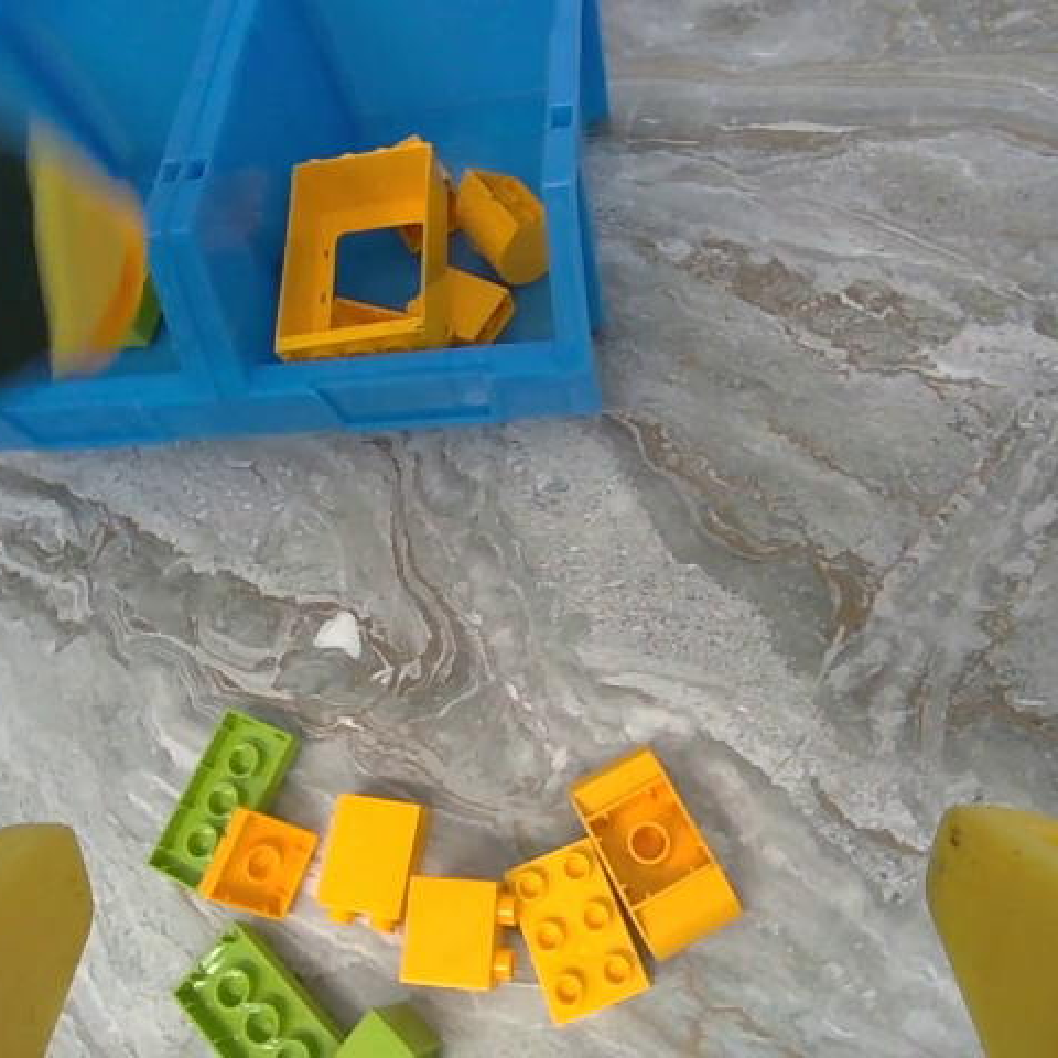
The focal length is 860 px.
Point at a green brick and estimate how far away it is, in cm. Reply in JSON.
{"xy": [247, 759], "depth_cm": 33.2}
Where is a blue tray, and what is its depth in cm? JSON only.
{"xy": [195, 98], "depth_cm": 34.7}
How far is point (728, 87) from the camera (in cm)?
44.3
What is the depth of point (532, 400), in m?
0.34
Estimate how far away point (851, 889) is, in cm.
27.7
